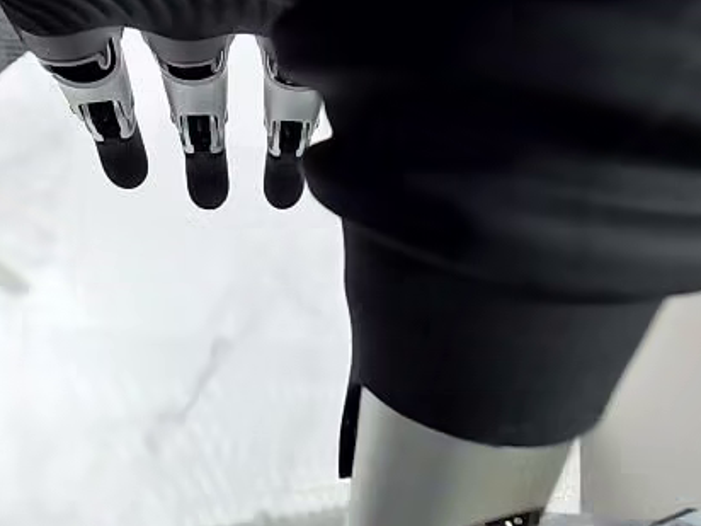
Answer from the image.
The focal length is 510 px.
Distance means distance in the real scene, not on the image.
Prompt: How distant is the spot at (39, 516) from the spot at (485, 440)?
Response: Approximately 10.6 in.

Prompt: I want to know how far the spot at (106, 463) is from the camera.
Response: That's 10.7 in.

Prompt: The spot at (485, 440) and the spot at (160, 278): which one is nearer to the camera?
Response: The spot at (485, 440) sits closer.

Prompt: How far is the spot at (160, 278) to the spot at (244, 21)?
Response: It comes to 9.7 in.

